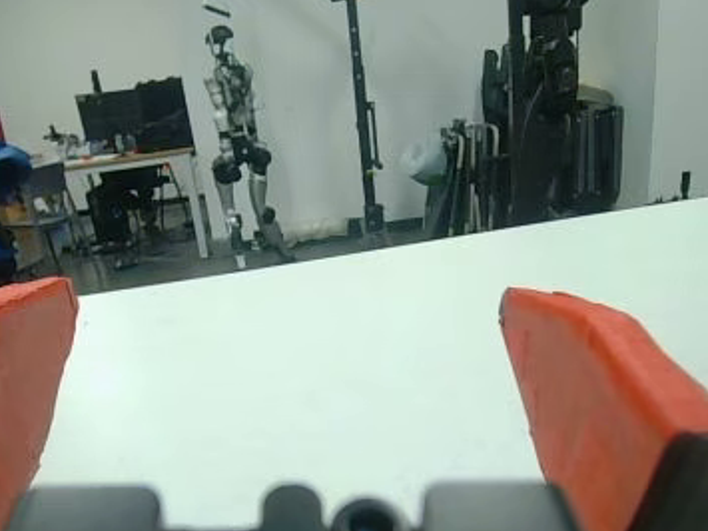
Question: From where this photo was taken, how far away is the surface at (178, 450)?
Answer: 11.9 in.

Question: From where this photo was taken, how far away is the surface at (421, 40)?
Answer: 137.6 in.

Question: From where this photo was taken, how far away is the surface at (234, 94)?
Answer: 124.6 in.

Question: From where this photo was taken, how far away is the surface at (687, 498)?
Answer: 3.0 in.

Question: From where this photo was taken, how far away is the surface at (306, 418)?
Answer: 12.8 in.

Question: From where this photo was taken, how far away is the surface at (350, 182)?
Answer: 138.2 in.

